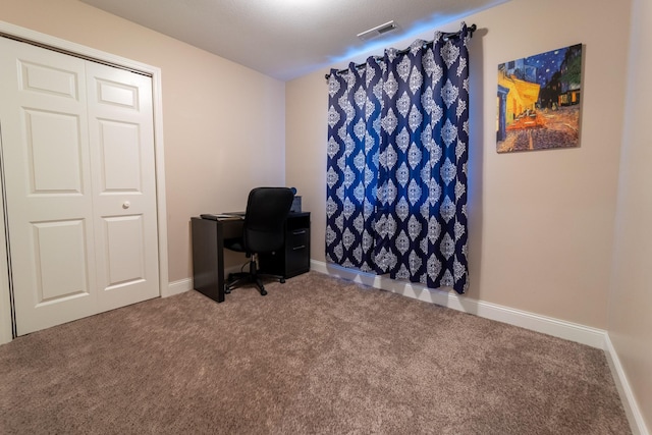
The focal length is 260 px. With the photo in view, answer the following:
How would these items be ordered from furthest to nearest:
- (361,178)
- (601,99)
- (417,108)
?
(361,178), (417,108), (601,99)

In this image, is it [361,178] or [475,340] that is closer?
[475,340]

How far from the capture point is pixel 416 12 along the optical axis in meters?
2.09

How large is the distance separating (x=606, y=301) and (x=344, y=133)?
2456 millimetres

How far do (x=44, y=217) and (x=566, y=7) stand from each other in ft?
12.7

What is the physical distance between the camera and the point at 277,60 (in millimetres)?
2910

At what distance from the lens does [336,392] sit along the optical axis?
135cm

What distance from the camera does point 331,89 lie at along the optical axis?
2.91 metres

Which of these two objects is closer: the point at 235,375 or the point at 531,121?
the point at 235,375

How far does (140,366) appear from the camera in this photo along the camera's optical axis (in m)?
1.53

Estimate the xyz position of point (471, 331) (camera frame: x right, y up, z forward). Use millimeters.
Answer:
(1070, -841, 1950)

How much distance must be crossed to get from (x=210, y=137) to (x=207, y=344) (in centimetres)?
205

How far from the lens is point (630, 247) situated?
1400mm

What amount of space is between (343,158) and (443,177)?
1085 mm

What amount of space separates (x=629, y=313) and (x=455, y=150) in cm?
139

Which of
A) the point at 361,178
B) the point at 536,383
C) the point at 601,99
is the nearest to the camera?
the point at 536,383

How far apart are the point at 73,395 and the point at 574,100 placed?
335 centimetres

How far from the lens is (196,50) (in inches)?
105

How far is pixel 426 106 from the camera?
228cm

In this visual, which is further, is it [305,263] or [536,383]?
[305,263]

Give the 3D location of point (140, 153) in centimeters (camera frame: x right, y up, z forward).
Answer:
(-165, 57, 235)

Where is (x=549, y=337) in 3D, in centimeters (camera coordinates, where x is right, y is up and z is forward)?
(158, -85, 187)

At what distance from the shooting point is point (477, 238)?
2191 mm
